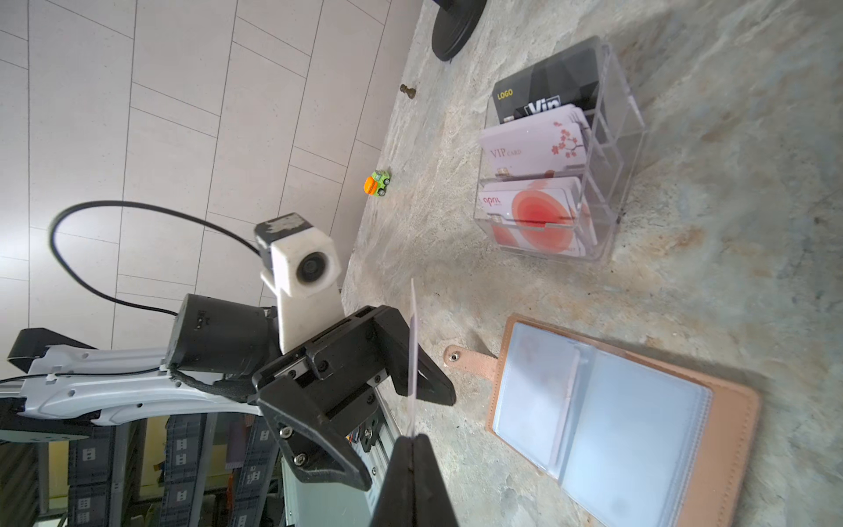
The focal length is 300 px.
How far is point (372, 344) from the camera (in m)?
0.246
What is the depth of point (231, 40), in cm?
54.1
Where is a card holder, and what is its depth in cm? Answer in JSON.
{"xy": [735, 422], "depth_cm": 15.0}
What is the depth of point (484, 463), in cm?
28.7
